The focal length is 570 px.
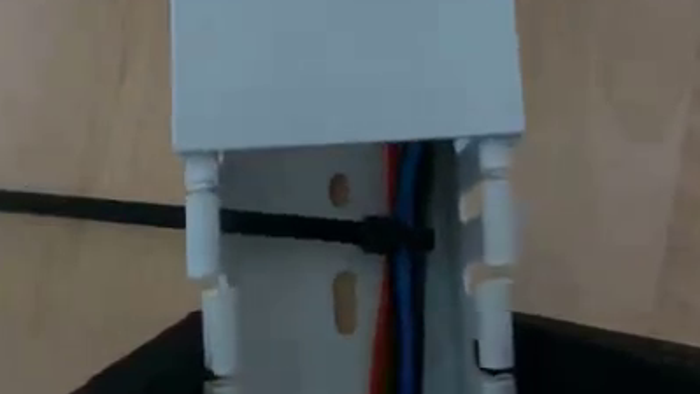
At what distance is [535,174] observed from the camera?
127mm

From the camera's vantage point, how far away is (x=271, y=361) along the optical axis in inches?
4.38

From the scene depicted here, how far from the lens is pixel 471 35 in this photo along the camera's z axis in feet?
0.269

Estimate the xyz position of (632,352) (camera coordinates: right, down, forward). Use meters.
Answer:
(0.034, 0.019, 0.069)

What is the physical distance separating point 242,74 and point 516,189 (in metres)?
0.071

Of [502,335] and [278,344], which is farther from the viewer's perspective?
[278,344]

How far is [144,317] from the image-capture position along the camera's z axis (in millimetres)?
120

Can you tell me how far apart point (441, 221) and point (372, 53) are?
4.3cm

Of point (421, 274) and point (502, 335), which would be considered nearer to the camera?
point (502, 335)

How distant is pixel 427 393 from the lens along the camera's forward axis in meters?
0.111

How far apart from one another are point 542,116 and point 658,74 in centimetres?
2.7

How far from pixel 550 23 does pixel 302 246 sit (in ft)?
0.246

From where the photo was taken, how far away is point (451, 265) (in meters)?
0.110

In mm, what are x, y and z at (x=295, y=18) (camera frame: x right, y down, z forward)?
(-8, -25, 80)

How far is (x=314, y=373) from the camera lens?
0.112 metres

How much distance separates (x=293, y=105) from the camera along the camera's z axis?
0.079m

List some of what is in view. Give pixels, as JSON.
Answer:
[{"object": "cables", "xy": [400, 340]}]

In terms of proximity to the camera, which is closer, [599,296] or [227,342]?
[227,342]
